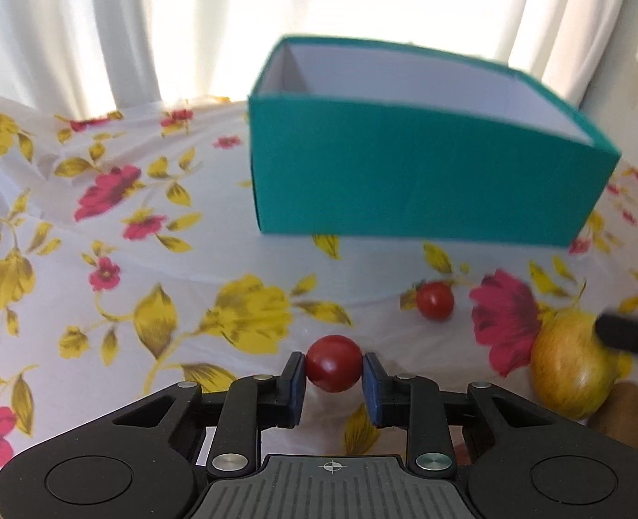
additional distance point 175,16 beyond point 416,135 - 13.0 cm
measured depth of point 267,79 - 23.8 cm
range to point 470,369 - 18.7 cm
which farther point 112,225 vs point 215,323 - Point 112,225
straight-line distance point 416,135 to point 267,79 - 12.4 cm
